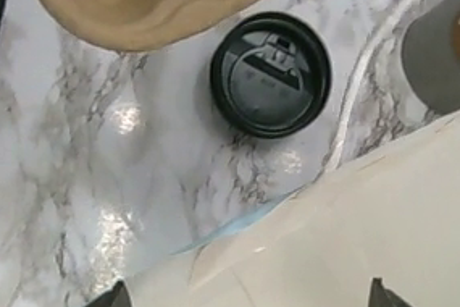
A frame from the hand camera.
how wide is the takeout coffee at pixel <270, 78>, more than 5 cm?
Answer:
Yes.
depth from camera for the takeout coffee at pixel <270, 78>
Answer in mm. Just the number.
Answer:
491
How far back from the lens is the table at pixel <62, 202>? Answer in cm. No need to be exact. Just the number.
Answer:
44
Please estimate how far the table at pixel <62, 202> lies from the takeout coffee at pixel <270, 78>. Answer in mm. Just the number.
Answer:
182
